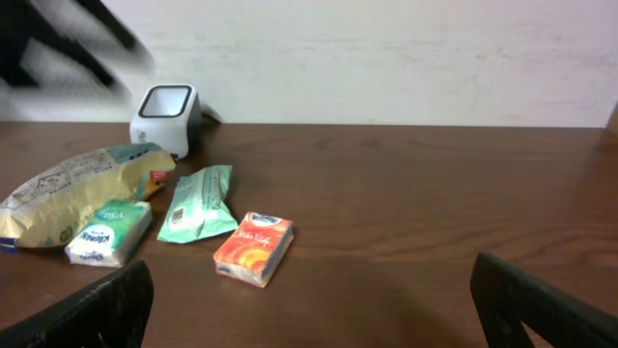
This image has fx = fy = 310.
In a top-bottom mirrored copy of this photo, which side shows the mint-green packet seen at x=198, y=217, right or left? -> Left.
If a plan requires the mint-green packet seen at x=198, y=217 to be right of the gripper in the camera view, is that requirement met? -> No.
